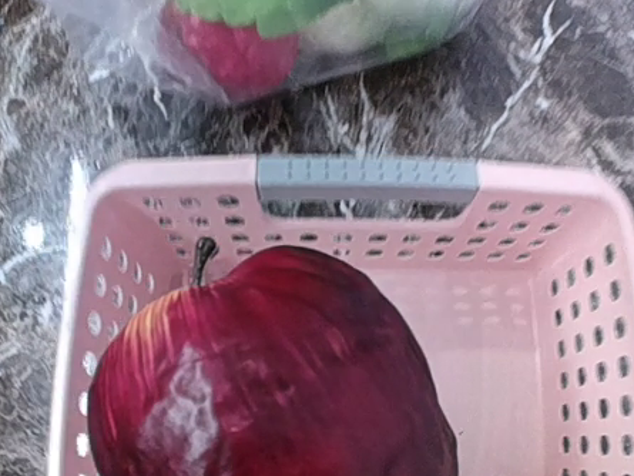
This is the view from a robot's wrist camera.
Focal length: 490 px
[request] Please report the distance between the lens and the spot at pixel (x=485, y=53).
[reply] Approximately 11.8 in
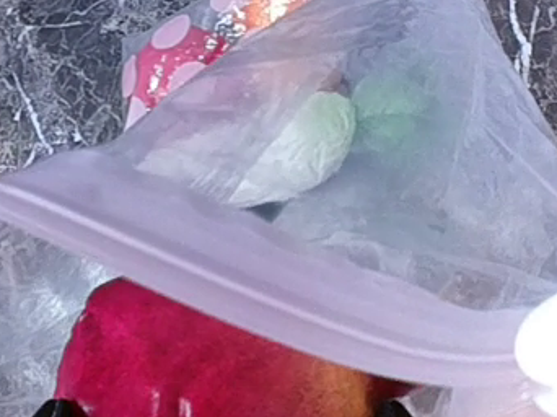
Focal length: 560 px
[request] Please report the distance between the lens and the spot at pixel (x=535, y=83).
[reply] Approximately 12.3 in
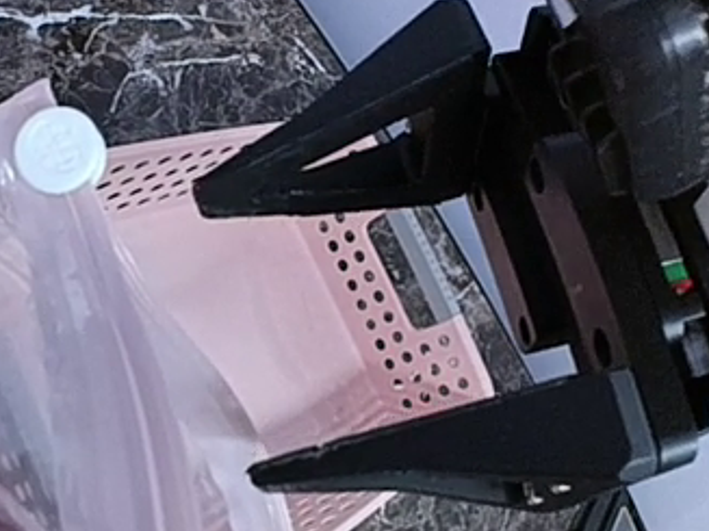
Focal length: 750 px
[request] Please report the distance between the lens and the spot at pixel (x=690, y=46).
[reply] Approximately 2.9 in
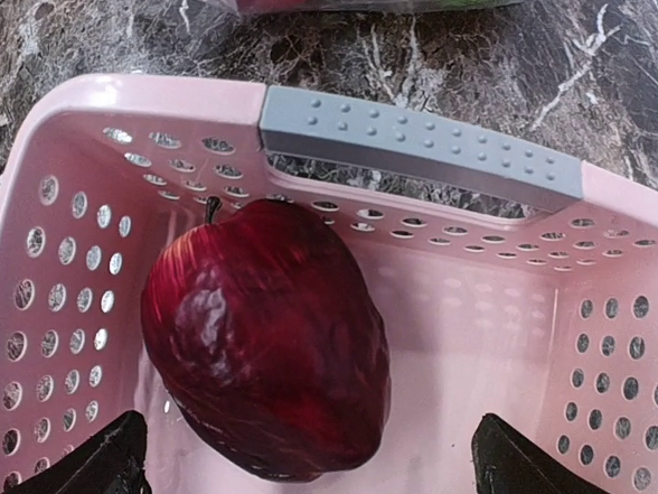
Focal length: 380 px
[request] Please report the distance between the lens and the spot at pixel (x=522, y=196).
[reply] Approximately 3.4 in
